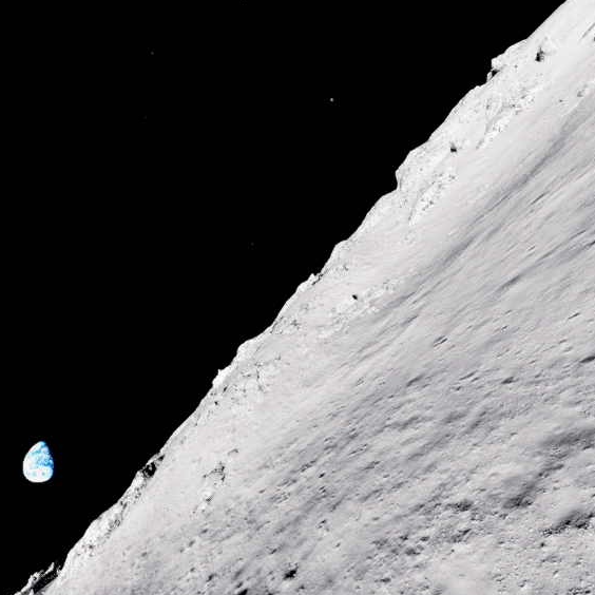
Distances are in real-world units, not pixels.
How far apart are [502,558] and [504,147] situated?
50389 mm

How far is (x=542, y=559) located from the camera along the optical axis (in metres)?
6.13

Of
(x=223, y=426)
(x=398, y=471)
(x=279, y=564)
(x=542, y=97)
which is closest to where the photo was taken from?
(x=398, y=471)

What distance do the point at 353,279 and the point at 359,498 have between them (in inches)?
1400

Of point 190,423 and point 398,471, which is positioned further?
point 190,423

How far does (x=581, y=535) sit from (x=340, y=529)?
716 cm

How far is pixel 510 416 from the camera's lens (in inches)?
370

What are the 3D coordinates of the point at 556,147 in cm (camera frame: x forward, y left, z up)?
(3009, -2363, 1374)

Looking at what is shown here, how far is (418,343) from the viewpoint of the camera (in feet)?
61.9

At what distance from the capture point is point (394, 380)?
1742 cm

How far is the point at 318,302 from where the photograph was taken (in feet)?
155

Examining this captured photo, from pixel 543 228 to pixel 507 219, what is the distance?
21.9 feet

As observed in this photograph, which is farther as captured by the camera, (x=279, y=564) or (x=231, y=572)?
(x=231, y=572)

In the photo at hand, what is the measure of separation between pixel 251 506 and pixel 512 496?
16.1 metres

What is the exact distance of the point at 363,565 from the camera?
30.0ft

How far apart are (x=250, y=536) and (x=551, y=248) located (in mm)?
19618

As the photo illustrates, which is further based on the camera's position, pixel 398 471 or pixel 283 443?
pixel 283 443

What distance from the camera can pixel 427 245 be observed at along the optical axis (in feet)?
126

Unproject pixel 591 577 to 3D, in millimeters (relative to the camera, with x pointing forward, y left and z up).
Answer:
(5440, -4593, -4358)

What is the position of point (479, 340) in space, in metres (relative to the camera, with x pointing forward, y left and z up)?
(13.94, -7.50, -1.73)

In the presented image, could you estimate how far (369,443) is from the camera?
46.8 feet

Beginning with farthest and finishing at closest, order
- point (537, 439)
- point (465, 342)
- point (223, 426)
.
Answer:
point (223, 426), point (465, 342), point (537, 439)

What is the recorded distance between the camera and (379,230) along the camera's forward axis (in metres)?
56.5
